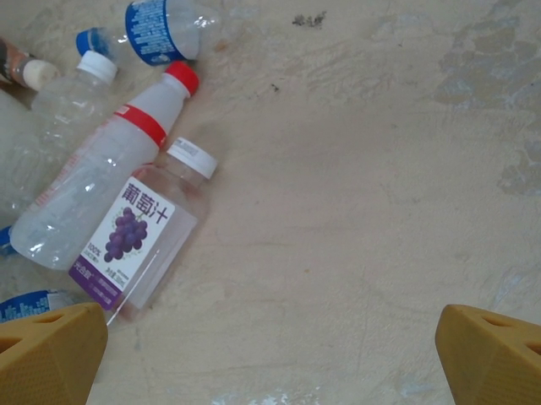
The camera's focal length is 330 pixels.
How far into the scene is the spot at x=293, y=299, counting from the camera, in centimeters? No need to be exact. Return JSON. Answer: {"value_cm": 25}
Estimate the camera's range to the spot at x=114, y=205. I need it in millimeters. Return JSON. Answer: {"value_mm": 265}
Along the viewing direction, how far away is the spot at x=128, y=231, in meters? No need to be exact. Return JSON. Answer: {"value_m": 0.26}
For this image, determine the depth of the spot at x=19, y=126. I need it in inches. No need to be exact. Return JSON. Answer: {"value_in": 13}
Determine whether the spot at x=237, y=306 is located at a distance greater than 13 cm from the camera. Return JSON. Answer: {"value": true}
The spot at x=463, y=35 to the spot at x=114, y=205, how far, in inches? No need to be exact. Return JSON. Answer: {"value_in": 12}
